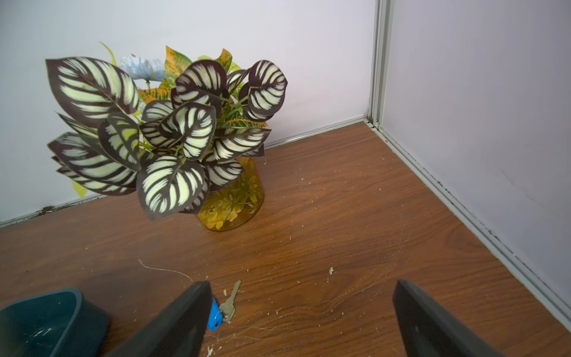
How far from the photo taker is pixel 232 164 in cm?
25.0

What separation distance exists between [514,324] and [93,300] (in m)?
0.62

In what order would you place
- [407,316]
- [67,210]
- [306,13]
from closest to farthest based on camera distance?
[407,316]
[306,13]
[67,210]

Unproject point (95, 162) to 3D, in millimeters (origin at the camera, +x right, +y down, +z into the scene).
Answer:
(-169, -14, 167)

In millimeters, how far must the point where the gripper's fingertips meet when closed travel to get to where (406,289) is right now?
48

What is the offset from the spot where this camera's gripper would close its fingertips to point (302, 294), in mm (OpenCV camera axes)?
(10, 105, 196)

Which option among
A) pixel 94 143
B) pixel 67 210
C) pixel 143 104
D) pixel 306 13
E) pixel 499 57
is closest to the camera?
pixel 94 143

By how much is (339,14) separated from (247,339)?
60.1 cm

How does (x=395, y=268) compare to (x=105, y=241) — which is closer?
(x=395, y=268)

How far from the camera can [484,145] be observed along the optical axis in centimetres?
32.7

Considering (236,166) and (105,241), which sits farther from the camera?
(105,241)

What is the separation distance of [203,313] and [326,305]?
0.751ft

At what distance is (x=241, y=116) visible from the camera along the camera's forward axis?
0.856 feet

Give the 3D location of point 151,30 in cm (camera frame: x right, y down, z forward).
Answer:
(-29.1, -28.1, 40.3)

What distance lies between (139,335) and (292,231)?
0.32 m

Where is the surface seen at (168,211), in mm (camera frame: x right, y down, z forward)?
(-115, 27, 181)

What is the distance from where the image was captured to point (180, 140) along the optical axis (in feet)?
0.66

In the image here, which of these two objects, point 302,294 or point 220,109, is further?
point 302,294

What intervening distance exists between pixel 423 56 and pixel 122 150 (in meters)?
0.51

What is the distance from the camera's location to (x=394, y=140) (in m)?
0.56

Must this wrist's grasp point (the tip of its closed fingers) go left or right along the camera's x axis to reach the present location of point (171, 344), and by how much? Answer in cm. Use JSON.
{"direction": "left", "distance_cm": 4.3}

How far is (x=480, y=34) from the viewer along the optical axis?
0.955 ft

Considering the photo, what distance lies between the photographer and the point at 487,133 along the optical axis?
1.036ft

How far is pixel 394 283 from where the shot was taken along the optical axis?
0.28m

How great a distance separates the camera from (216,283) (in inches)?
12.88

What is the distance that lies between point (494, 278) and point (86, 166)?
462 millimetres

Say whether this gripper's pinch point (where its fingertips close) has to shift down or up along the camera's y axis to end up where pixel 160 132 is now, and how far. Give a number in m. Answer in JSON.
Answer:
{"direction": "up", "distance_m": 0.092}
